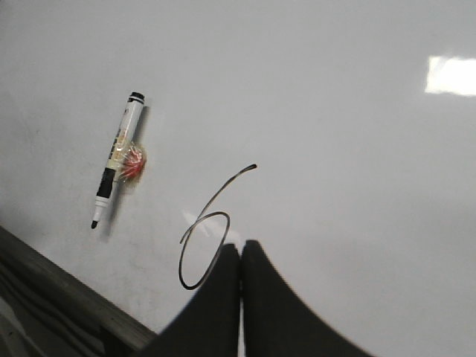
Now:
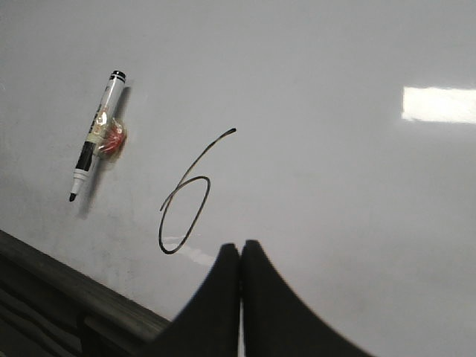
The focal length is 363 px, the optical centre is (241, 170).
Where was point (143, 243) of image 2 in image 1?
[163, 275]
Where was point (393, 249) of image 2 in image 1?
[416, 314]
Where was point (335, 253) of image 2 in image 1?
[356, 311]
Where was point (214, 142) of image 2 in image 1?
[234, 177]
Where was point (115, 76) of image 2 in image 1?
[134, 98]
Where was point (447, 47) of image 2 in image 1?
out of view
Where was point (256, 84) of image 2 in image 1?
[277, 118]
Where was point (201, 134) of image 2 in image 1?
[220, 166]
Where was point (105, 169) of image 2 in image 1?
[126, 193]
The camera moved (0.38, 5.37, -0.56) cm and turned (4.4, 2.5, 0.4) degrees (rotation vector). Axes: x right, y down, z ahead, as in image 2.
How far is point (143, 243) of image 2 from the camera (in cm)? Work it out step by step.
In image 1: (163, 275)
Lens distortion: small
Without the rotation = (163, 275) rotated by (-4.4, -2.5, -0.4) degrees = (145, 308)
Shift in y = 308 - 243 = 65 px
Pixels from centre = 308 - 170 = 138 px
Depth = (focal length * move down - pixels from centre * move ahead) / shift = (363 * 5.37 - 138 * (-0.56)) / 65 = (1949.31 - (-77.28)) / 65 = 2026.59 / 65 = 31.2 cm
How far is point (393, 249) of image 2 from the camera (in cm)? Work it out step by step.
In image 1: (416, 314)
Lens distortion: small
Without the rotation = (416, 314) rotated by (-4.4, -2.5, -0.4) degrees = (403, 343)
Shift in y = 343 - 249 = 94 px
Pixels from centre = 343 - 170 = 173 px
Depth = (focal length * move down - pixels from centre * move ahead) / shift = (363 * 5.37 - 173 * (-0.56)) / 94 = (1949.31 - (-96.88)) / 94 = 2046.19 / 94 = 21.8 cm
